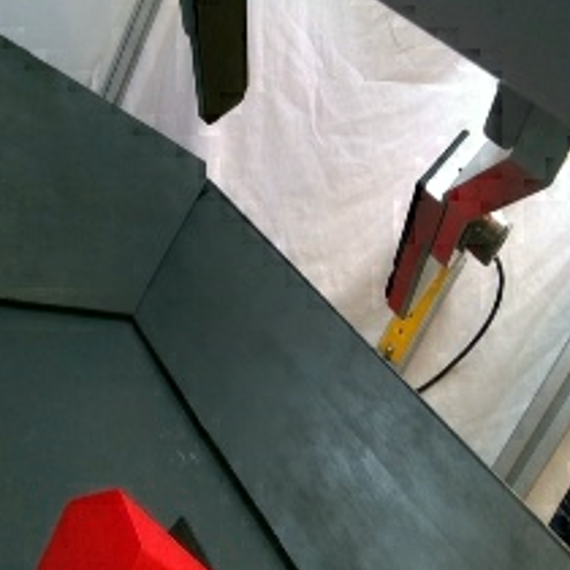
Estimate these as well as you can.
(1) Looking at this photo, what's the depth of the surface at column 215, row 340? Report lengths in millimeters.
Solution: about 522 millimeters
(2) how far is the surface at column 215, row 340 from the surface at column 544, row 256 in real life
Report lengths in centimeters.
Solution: about 41 centimeters
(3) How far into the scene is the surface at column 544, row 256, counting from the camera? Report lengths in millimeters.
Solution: about 530 millimeters
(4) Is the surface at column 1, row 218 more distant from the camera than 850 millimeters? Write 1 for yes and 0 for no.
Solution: 0
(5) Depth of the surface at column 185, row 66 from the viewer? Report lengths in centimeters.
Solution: about 86 centimeters
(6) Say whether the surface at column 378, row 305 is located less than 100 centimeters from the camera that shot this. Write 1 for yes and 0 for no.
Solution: 1
